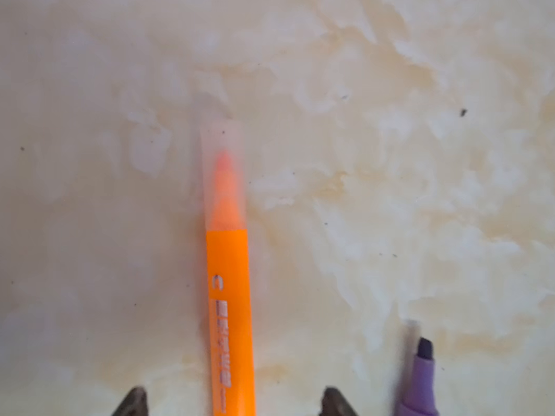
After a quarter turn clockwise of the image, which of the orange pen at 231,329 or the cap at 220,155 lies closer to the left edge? the orange pen
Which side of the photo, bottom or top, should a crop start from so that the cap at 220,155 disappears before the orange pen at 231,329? top
